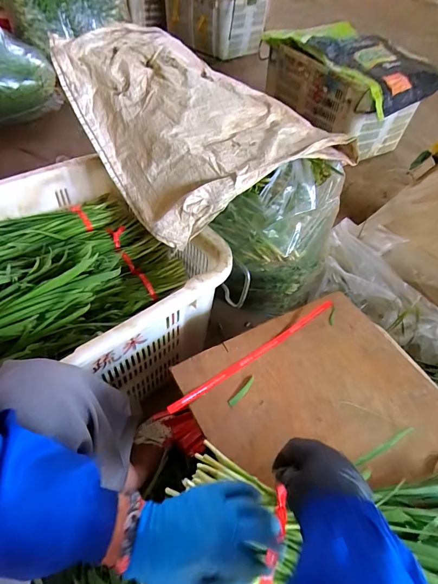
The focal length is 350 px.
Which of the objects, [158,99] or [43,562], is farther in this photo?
[158,99]

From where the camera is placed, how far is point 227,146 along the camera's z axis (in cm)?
62.6

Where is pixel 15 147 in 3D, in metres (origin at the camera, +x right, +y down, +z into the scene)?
(-0.816, -0.580, 1.415)

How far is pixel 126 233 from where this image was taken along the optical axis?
811 mm

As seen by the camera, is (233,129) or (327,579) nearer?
(327,579)

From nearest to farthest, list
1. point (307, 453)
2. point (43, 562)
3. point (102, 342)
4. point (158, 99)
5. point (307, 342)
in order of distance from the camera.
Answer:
point (43, 562) < point (307, 453) < point (102, 342) < point (307, 342) < point (158, 99)

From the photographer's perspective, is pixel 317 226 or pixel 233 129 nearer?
pixel 233 129

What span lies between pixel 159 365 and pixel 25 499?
445 millimetres

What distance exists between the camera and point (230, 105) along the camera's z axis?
0.651 metres

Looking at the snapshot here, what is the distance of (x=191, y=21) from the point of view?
6.505 ft

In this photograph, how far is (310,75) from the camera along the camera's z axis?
138.7 cm

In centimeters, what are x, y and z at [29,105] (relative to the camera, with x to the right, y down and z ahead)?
(-74.9, -73.7, 138.9)

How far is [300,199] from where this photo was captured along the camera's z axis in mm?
607

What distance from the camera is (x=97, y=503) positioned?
0.984 feet

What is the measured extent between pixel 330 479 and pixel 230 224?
1.557 feet

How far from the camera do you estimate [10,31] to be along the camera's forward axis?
156.9 centimetres

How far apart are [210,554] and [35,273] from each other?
51.8 cm

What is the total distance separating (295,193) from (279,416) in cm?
36.7

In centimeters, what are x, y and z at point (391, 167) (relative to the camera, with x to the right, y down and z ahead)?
(75.7, -54.8, 154.5)

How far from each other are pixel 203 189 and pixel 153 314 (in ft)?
0.770

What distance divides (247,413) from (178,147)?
46.5 centimetres

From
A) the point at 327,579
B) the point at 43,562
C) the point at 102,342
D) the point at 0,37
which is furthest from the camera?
the point at 0,37

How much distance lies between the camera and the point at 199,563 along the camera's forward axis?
11.85 inches
